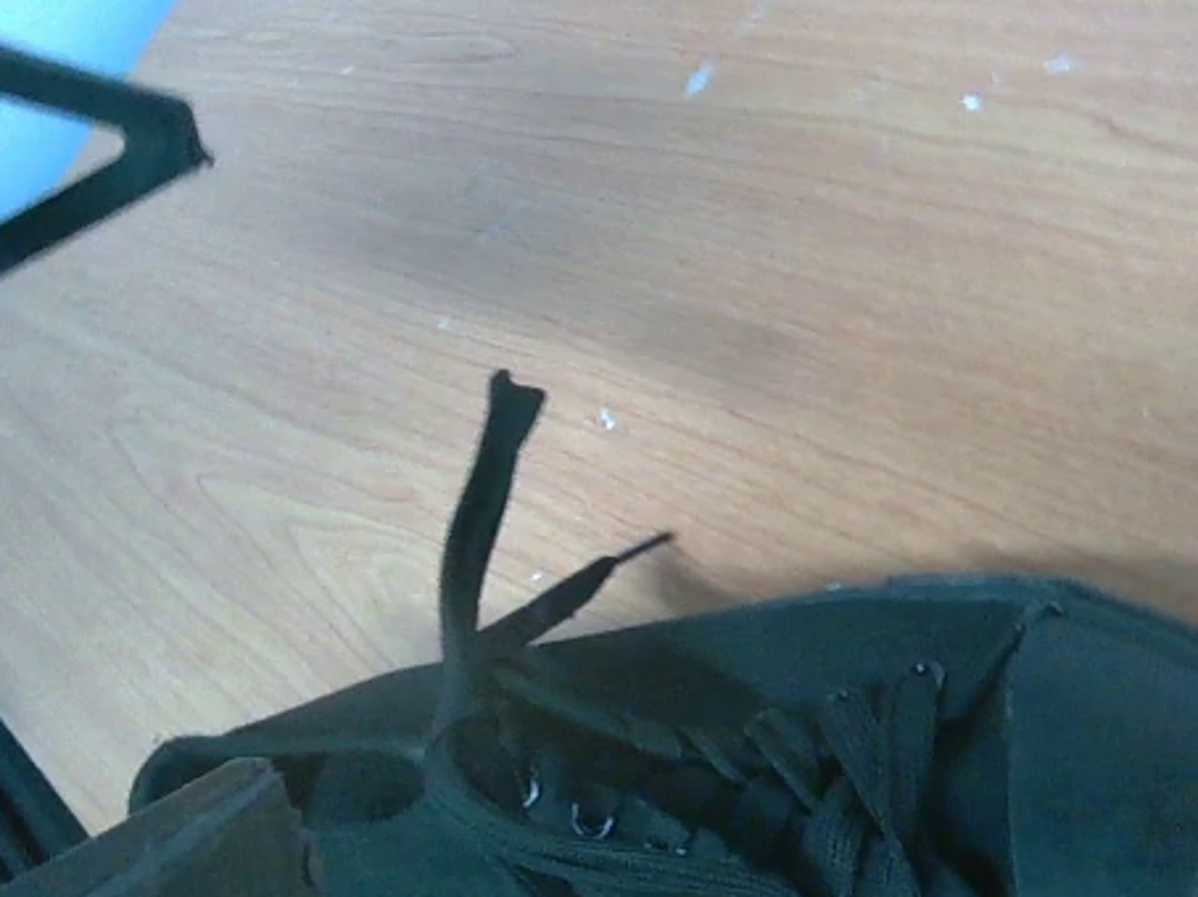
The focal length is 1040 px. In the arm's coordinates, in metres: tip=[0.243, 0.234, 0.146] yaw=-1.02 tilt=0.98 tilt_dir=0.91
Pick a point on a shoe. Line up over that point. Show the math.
Shoe: pixel (909, 808)
Where the gripper would land: (1021, 872)
Offset right in the picture ≈ -0.016 m
Offset up in the picture ≈ 0.010 m
Picture right, in the arm's axes = (cos(yaw), sin(yaw)) = (cos(-1.02), sin(-1.02)) = (0.523, -0.852)
Picture up, in the arm's axes = (-sin(yaw), cos(yaw)) = (0.852, 0.523)
Move = offset right × picture right + offset up × picture up = -0.016 × (0.523, -0.852) + 0.010 × (0.852, 0.523) = (0.000, 0.019) m
Goal = tip + move = (0.243, 0.234) + (0.000, 0.019) = (0.243, 0.253) m
Distance to move = √(0.000² + 0.019²) = 0.019 m
Lined up to begin with (within 0.02 m)? 0.019 < 0.02, so yes
